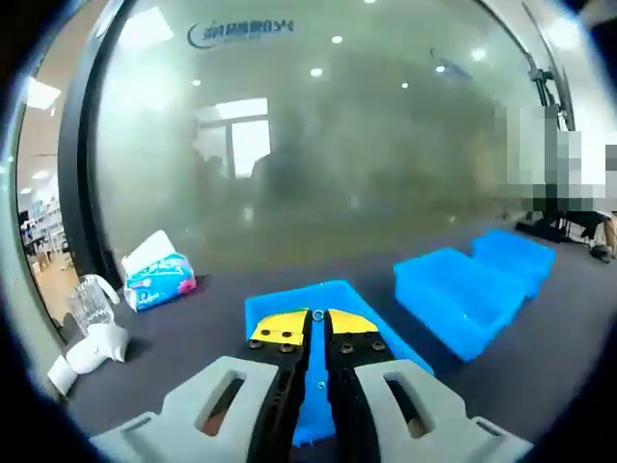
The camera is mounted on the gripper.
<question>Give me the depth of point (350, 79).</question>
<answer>34.9 centimetres</answer>
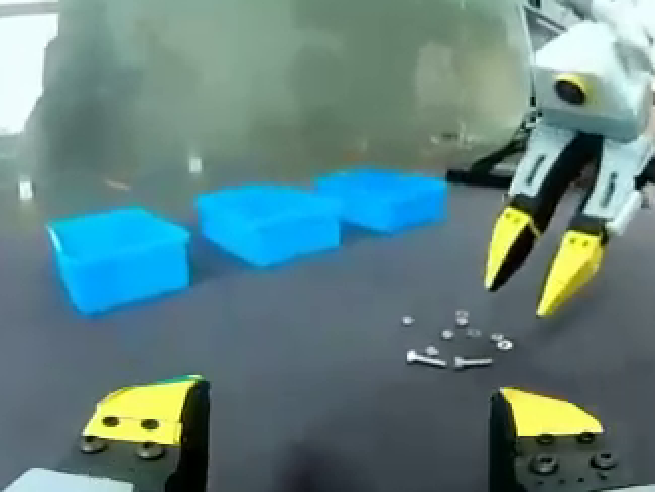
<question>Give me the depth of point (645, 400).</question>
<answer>18.6 centimetres</answer>
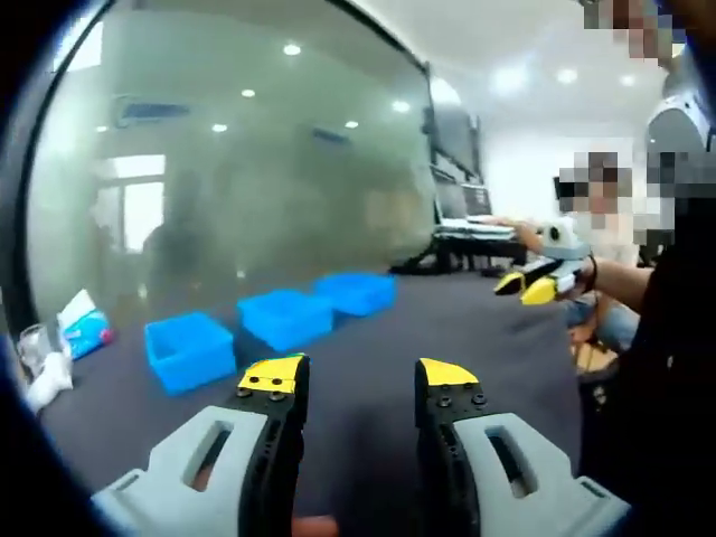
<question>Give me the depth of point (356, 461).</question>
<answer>13.1 centimetres</answer>
